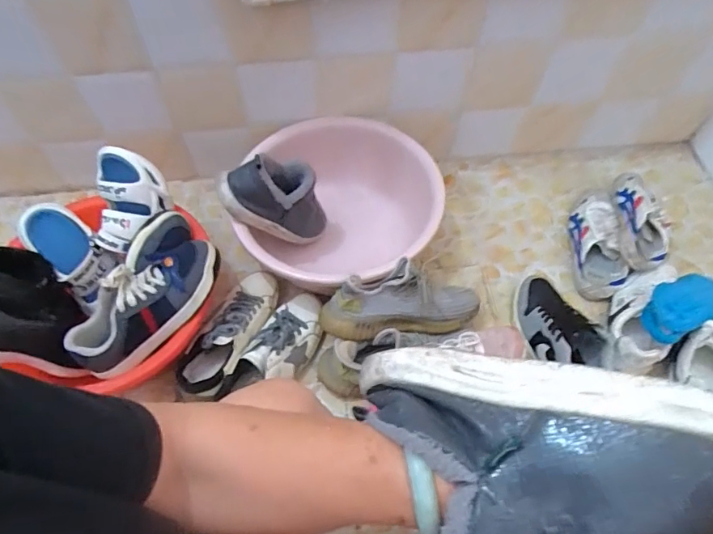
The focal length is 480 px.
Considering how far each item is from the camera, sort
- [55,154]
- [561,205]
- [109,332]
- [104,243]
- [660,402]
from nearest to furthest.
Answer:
1. [660,402]
2. [109,332]
3. [104,243]
4. [55,154]
5. [561,205]

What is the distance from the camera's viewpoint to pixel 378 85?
36.23 inches

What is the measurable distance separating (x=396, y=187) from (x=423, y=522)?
30.54 inches

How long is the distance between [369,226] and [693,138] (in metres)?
0.760

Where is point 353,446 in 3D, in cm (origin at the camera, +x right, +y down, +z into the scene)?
(-0.3, 11.6, 30.2)

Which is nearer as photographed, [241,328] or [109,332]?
[109,332]

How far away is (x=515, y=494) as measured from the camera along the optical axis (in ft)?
0.878

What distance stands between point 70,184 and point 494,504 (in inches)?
39.49

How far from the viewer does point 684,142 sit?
1.148m

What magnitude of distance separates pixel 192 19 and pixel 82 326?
0.502 m

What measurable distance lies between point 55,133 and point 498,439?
0.920 meters

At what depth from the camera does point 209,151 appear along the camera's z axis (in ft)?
3.146

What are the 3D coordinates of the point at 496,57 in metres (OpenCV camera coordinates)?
(0.252, -0.381, 0.897)

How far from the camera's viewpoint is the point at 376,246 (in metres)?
1.041

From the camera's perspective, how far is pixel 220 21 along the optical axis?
749mm

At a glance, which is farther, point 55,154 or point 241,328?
point 55,154

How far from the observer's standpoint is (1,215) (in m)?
0.936

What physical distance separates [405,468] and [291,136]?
77.2cm

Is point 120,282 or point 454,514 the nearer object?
point 454,514

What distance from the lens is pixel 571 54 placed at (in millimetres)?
904

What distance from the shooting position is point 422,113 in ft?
3.260

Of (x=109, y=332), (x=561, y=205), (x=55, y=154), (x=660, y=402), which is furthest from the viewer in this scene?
(x=561, y=205)

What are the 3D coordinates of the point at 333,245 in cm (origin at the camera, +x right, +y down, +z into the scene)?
(-4.9, -4.2, 96.1)
